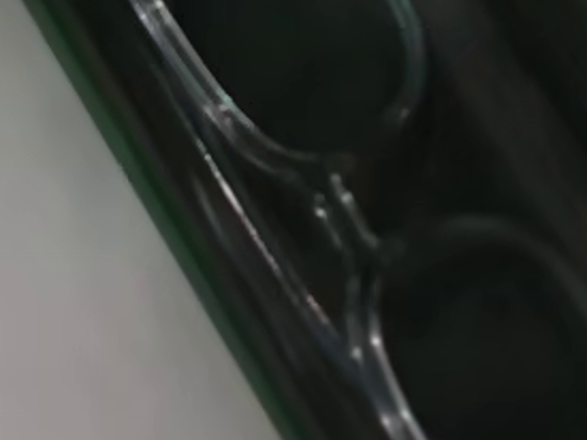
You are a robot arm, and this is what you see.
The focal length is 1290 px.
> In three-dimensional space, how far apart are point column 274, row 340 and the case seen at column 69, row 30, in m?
about 0.060 m
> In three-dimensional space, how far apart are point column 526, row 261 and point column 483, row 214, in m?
about 0.010 m
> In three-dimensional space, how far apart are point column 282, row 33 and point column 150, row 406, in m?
about 0.065 m
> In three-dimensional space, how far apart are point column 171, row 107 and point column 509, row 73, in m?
about 0.056 m
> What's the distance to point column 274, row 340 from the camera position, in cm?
about 20.6 cm
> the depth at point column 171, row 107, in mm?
about 208 mm
